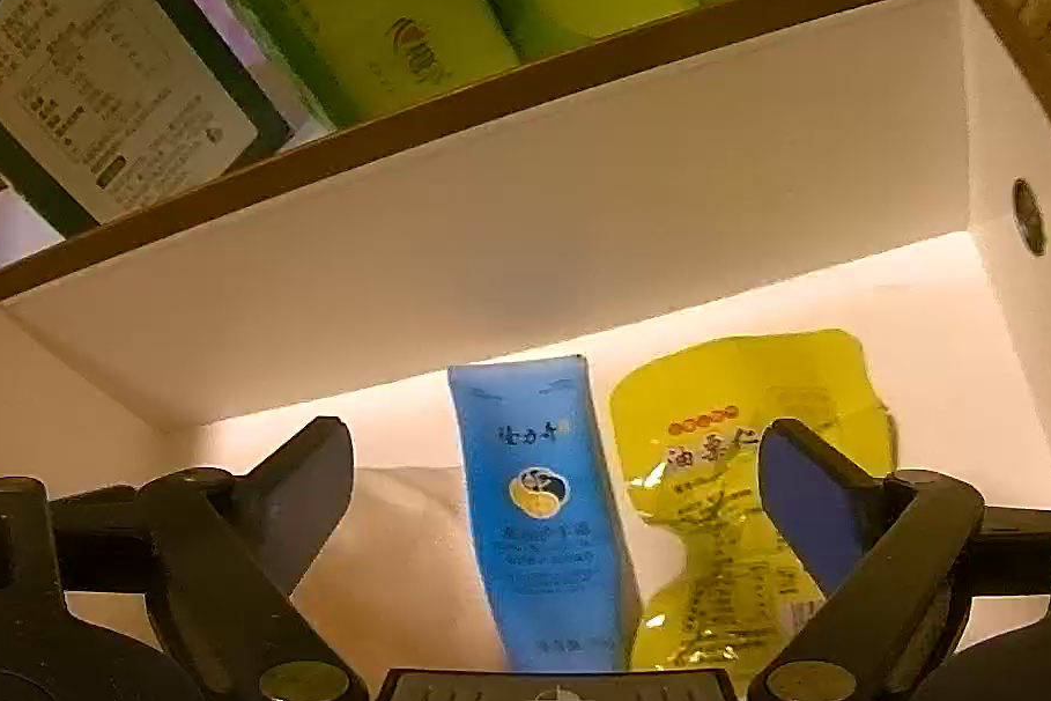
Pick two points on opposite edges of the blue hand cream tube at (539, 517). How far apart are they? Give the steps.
Physical size ~ 4.3 cm
Edge pixels: (472, 528), (612, 507)
Size in pixels = sqrt((612 - 472)**2 + (528 - 507)**2) = 142 px
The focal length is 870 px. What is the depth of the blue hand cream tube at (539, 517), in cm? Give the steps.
Depth = focal length * physical size / size in pixels = 870 * 4.3 / 142 = 26.3 cm
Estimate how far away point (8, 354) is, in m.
0.277
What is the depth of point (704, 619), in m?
0.214
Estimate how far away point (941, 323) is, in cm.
25.3
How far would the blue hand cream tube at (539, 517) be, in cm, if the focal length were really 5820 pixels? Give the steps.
Depth = focal length * physical size / size in pixels = 5820 * 4.3 / 142 = 176.2 cm
